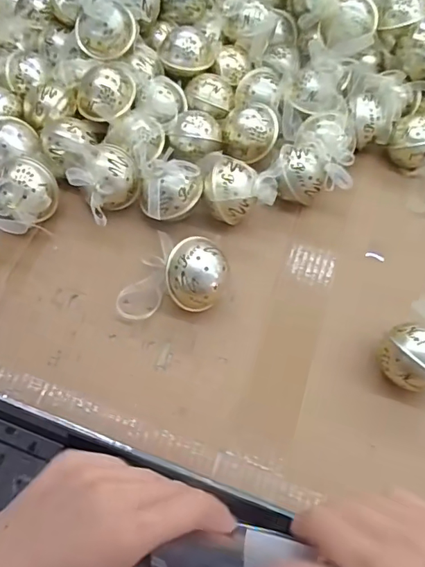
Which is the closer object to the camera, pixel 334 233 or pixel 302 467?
pixel 302 467

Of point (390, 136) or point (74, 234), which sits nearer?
point (74, 234)

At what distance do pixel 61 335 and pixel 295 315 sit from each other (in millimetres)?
204

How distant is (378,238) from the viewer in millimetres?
491

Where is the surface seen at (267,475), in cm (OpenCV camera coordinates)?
(4.0, 14.0, 35.1)

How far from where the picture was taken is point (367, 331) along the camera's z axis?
0.430m

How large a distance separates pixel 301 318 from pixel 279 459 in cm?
12.7

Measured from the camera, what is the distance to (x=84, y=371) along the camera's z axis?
0.380m

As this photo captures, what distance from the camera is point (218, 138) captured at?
1.623ft

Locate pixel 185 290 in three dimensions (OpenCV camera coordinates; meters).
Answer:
(-0.022, 0.006, 0.387)

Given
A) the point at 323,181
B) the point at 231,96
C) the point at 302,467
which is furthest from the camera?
the point at 231,96

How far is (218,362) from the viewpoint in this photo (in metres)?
0.395

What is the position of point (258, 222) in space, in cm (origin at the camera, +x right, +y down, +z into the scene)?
(4.5, -6.0, 48.5)

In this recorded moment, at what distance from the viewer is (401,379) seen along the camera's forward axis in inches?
14.84

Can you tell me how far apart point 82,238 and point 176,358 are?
153mm

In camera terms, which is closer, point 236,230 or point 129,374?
point 129,374

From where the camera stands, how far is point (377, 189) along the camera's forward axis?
524 millimetres

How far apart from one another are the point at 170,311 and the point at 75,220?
0.136 metres

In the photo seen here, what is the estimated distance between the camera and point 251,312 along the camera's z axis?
1.405ft

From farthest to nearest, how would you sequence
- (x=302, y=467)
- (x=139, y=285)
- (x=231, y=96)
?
1. (x=231, y=96)
2. (x=139, y=285)
3. (x=302, y=467)

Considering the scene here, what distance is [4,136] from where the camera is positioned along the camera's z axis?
43.7cm

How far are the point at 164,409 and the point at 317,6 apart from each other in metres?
0.463

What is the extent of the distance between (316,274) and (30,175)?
276 millimetres
